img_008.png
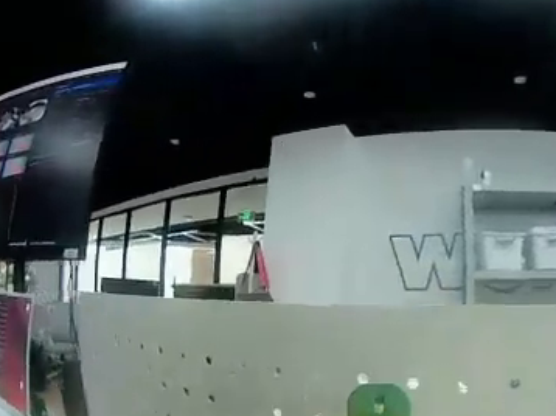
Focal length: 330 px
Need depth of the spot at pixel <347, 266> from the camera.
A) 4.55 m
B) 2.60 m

B)

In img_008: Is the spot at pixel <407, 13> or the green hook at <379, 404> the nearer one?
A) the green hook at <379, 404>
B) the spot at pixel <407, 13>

A)

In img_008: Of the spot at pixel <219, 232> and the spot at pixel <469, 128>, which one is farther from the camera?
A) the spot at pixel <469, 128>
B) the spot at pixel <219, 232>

B)

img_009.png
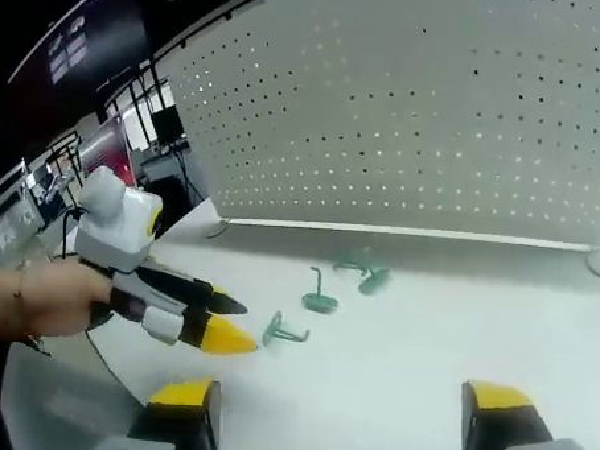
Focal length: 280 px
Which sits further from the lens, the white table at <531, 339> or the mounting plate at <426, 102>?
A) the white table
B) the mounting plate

B)

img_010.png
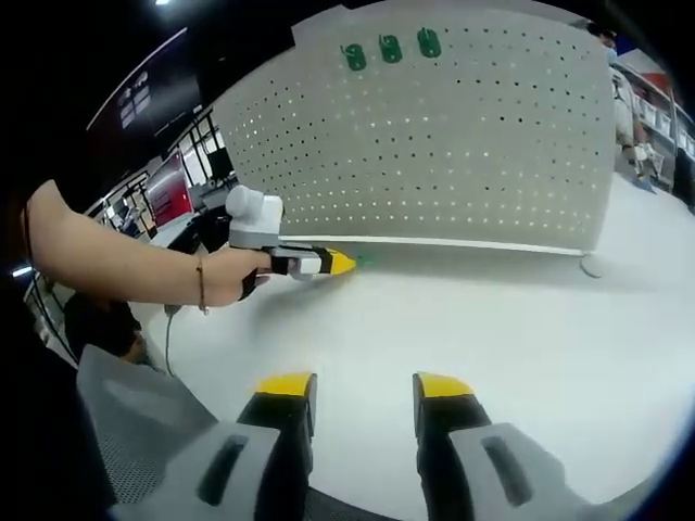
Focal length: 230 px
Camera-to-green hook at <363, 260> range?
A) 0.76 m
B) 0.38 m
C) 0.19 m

B)

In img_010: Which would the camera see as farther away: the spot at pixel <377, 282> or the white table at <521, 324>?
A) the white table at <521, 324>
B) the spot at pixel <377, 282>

B)

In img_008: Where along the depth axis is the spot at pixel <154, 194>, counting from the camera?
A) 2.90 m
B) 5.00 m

B)

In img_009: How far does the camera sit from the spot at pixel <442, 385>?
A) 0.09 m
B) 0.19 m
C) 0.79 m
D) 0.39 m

B)

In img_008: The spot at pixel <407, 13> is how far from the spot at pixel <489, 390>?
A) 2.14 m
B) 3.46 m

A)

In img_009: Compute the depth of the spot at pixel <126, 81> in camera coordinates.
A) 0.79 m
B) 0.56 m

B)

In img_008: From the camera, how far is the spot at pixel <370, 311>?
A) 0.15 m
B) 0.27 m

A)

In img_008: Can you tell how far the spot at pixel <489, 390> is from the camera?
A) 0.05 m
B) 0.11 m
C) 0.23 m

B)

